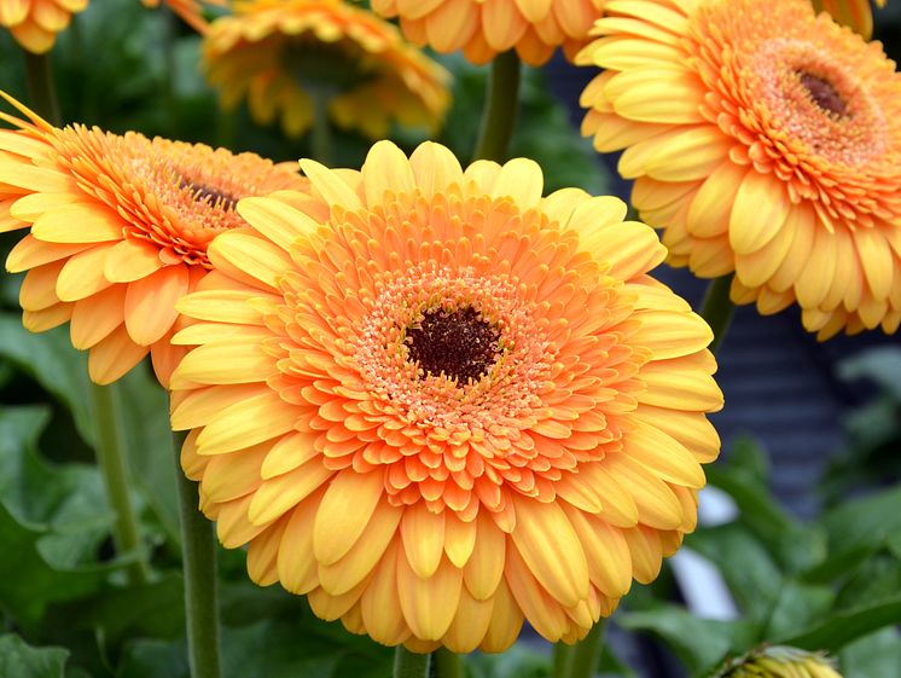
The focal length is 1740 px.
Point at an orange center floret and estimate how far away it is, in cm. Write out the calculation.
Position in the image: (454, 349)
Edges: (273, 309), (632, 400)
Size in the image = √((632 - 273)² + (400 - 309)²) = 370 px
Physical size ≈ 6.9 cm
Depth = focal length · physical size / size in the image = 1740 · 6.9 / 370 = 32.4 cm
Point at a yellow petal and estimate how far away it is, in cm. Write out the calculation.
Position in the image: (551, 550)
Edges: (523, 498), (577, 602)
Size in the image = √((577 - 523)² + (602 - 498)²) = 117 px
Physical size ≈ 2.0 cm
Depth = focal length · physical size / size in the image = 1740 · 2.0 / 117 = 29.7 cm
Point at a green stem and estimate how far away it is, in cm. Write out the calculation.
Position in the image: (117, 480)
Edges: (100, 386), (137, 581)
Size in the image = √((137 - 100)² + (581 - 386)²) = 198 px
Physical size ≈ 5.2 cm
Depth = focal length · physical size / size in the image = 1740 · 5.2 / 198 = 45.7 cm
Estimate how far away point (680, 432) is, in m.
0.314
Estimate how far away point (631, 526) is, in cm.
30.0
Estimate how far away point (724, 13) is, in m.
0.377
